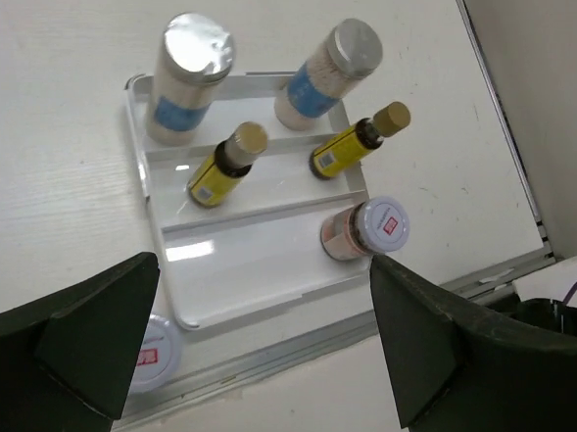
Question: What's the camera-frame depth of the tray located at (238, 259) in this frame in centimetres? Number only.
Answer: 43.9

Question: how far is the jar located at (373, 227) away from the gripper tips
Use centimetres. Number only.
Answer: 27.8

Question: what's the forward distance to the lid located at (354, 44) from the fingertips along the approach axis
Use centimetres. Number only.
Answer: 29.1

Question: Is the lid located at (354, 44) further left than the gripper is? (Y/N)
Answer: N

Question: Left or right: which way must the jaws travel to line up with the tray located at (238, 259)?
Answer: left

